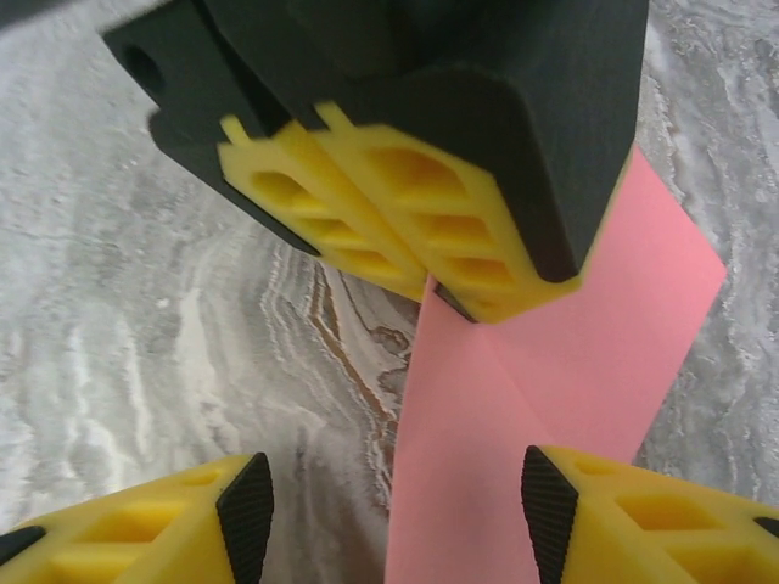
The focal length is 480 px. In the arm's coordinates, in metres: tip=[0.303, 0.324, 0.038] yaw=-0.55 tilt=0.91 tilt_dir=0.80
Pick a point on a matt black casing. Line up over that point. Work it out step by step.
Matt black casing: pixel (487, 73)
Where the gripper would land: (373, 479)
Offset right in the picture ≈ -0.013 m, after correcting for the viewing angle (in raw pixels, the point is right of the landing spot)
Offset up in the picture ≈ 0.024 m
Picture right, in the arm's axes = (cos(yaw), sin(yaw)) = (cos(-0.55), sin(-0.55)) = (0.853, -0.523)
Picture up, in the arm's axes = (-sin(yaw), cos(yaw)) = (0.523, 0.853)
Move = offset right × picture right + offset up × picture up = -0.013 × (0.853, -0.523) + 0.024 × (0.523, 0.853) = (0.001, 0.027) m
Goal = tip + move = (0.303, 0.324) + (0.001, 0.027) = (0.304, 0.351) m
Distance to move = √(0.001² + 0.027²) = 0.027 m
Lined up already (within 0.02 m)? 0.027 ≥ 0.02, so no
